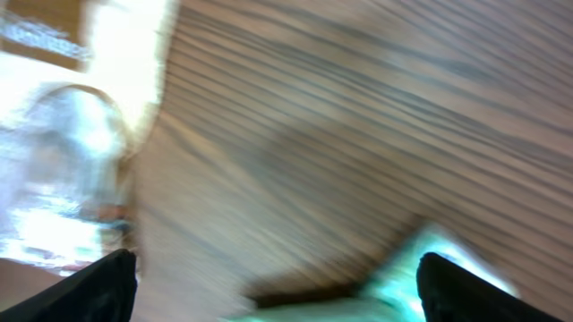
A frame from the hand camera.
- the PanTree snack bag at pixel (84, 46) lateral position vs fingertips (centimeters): 12.9 left
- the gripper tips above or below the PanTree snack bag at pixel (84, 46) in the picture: below
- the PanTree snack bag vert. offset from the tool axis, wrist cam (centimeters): 6.1 up
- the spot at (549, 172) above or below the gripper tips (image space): above
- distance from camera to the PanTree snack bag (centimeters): 18.5
